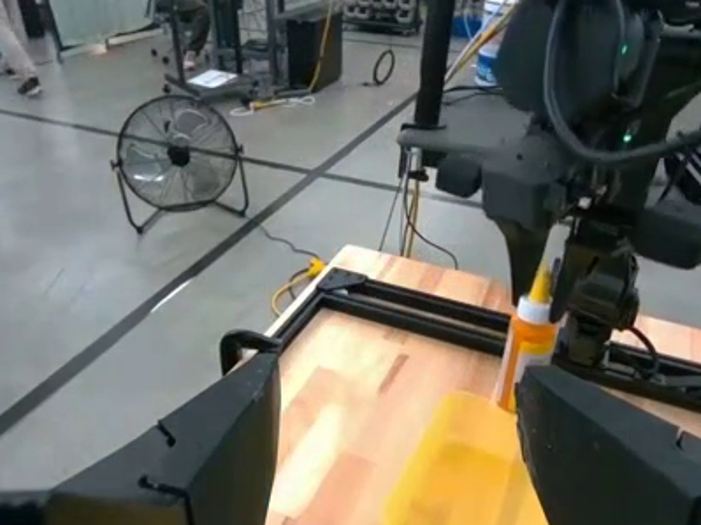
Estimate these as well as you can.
left or right of the gripper, the yellow-tipped bottle?
A. right
B. left
A
What's the remaining forward stroke to the yellow-tipped bottle?
A. 15.0 cm
B. 28.5 cm
B
